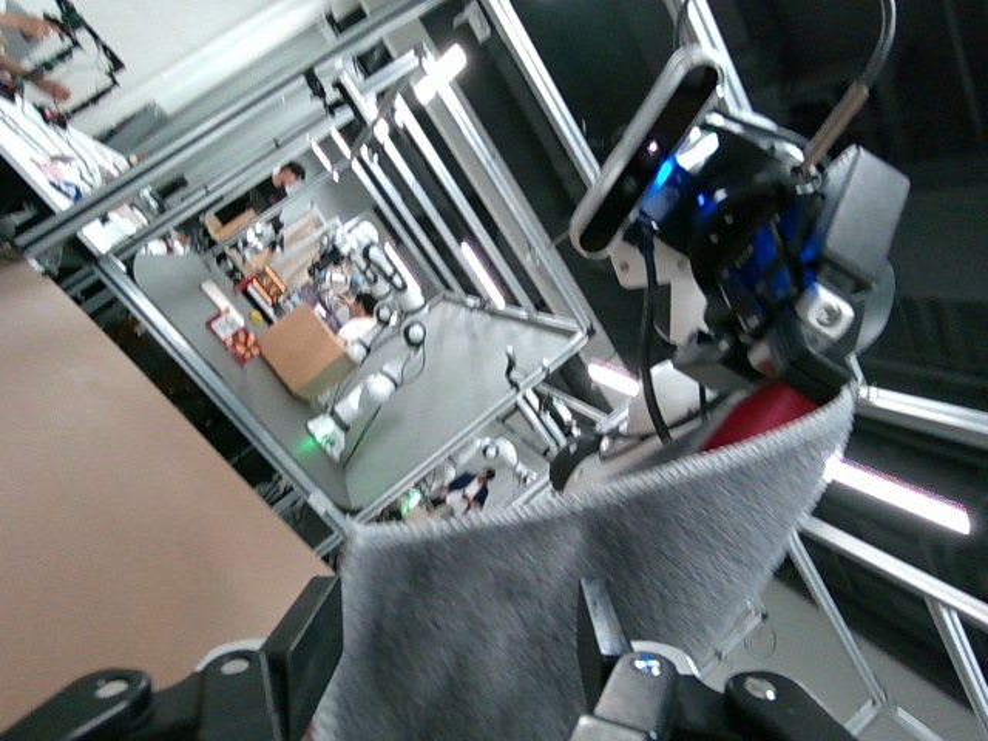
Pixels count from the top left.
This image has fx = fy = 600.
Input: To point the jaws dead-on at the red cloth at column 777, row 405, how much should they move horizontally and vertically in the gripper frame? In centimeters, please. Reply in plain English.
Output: You'd move 11.4 centimetres to the right and 4.7 centimetres up.
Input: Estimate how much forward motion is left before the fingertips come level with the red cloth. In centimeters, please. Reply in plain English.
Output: 6.2 centimetres from the fingertips.
